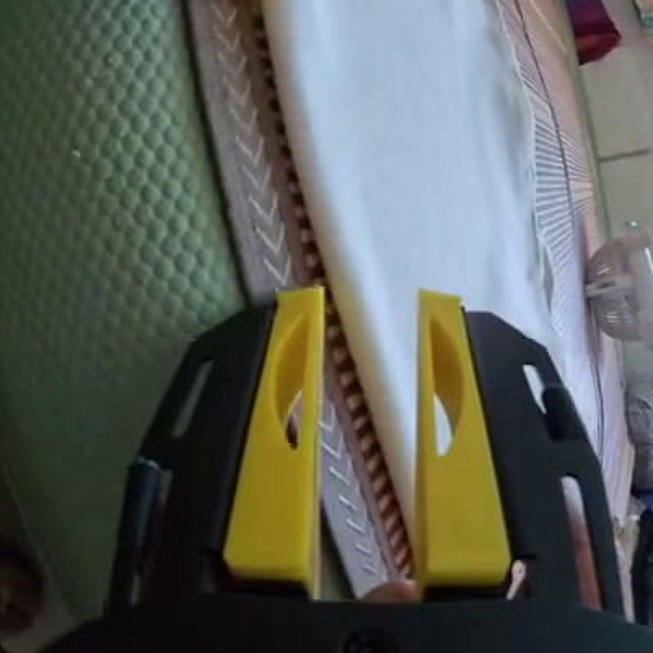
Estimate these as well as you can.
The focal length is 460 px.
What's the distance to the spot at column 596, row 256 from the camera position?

1.373 metres.

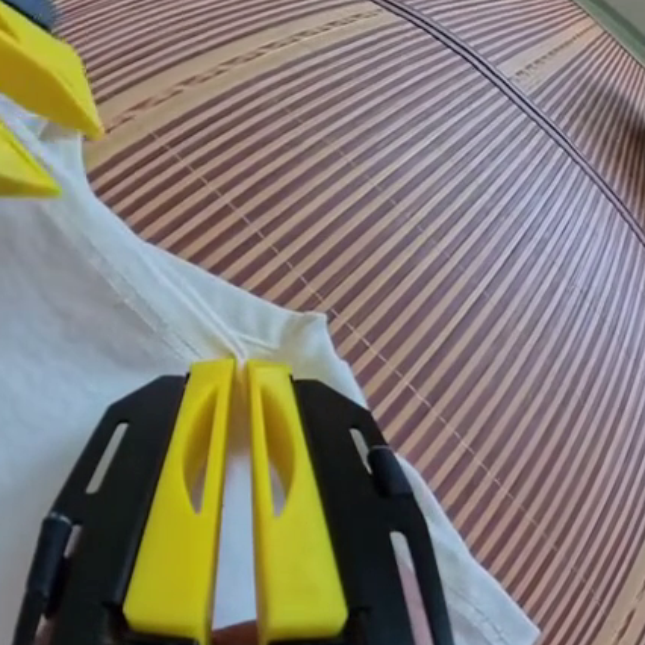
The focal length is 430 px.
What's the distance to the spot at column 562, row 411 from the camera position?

0.346 metres.

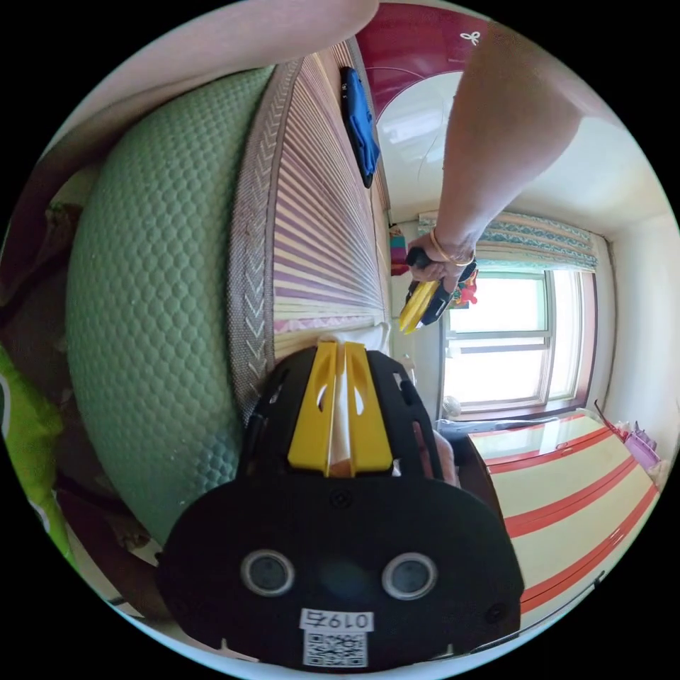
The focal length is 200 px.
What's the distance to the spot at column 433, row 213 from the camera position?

2.101 metres.

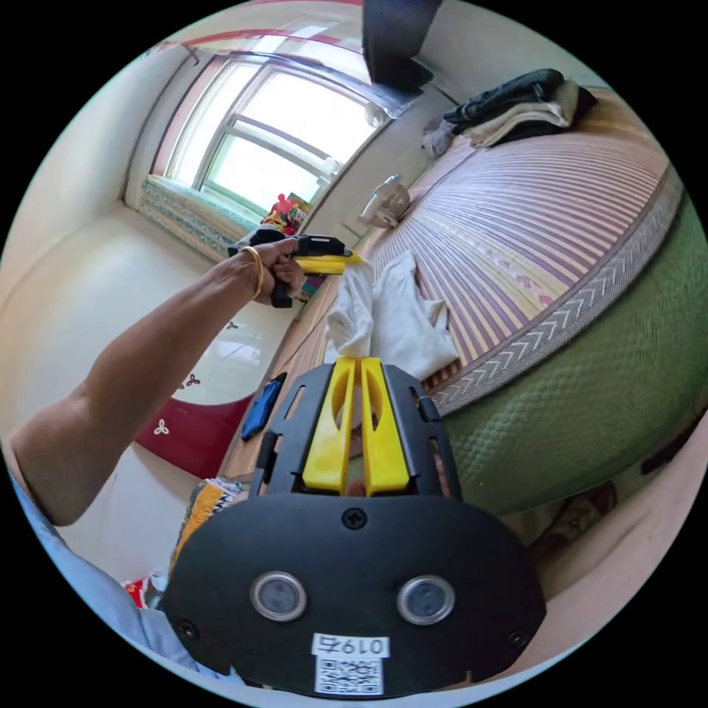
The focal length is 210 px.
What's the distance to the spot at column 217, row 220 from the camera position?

2.158 metres.

